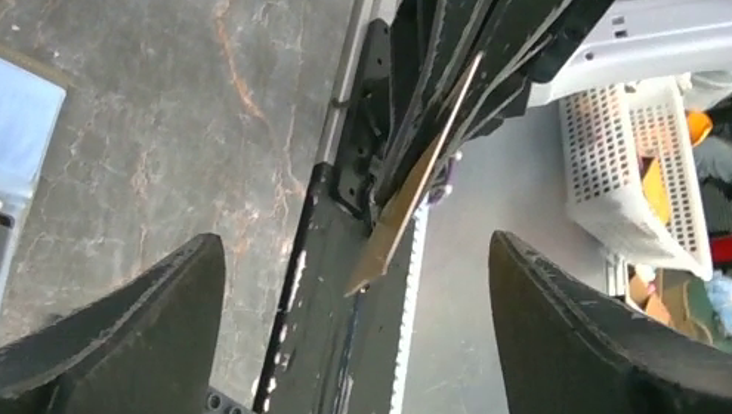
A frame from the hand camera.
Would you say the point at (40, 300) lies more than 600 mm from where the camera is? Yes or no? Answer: No.
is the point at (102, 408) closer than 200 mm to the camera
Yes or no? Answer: Yes.
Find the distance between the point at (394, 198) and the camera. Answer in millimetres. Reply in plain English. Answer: I'd say 185 mm.
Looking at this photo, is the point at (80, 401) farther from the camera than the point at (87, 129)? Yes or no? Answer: No.
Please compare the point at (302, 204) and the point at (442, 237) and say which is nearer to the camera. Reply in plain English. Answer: The nearer one is the point at (302, 204).
